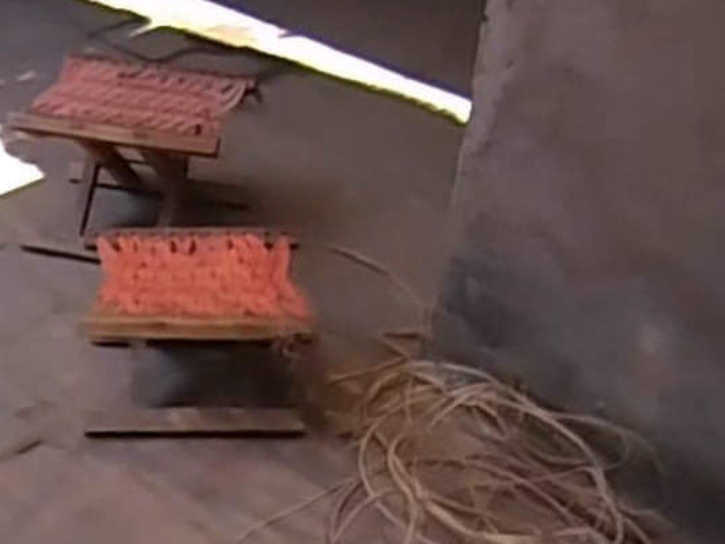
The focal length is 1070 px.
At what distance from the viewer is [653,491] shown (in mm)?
1356

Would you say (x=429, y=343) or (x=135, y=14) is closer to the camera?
(x=429, y=343)

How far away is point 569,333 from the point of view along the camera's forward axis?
138.3cm

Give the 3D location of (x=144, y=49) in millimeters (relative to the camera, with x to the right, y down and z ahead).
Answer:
(-513, -520, 2518)

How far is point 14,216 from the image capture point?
1.815m

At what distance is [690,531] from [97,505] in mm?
697

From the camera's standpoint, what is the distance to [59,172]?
1.956m

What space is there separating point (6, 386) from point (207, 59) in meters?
1.267

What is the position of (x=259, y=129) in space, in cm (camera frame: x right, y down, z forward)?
(-22.3, -29.4, 228.0)

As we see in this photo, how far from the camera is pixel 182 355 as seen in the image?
4.731ft

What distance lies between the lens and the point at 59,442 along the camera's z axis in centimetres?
136.3

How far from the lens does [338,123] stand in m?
2.329

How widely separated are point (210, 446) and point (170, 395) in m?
0.109

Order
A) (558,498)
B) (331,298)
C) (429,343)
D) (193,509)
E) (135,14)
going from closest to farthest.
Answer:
(193,509) < (558,498) < (429,343) < (331,298) < (135,14)

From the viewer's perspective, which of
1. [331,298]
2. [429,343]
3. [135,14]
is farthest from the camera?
[135,14]

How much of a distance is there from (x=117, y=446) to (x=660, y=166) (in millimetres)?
725

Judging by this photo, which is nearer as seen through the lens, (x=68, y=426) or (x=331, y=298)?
(x=68, y=426)

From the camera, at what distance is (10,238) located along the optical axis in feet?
5.753

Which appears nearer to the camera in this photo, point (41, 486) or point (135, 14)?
point (41, 486)

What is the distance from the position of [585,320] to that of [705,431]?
17.9cm

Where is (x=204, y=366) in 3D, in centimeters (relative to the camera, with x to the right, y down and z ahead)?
(-21.9, 13.0, 147.1)

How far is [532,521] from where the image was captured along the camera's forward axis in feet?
4.449

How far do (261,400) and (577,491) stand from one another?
1.407 feet
